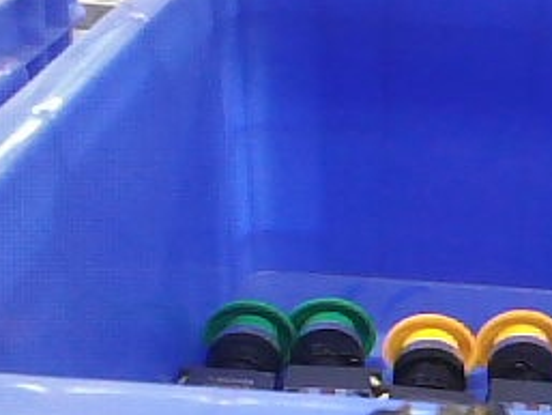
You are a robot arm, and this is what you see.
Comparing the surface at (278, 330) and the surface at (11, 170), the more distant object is the surface at (278, 330).
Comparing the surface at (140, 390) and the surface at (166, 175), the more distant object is the surface at (166, 175).
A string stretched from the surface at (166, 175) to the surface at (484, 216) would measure 0.162 m.
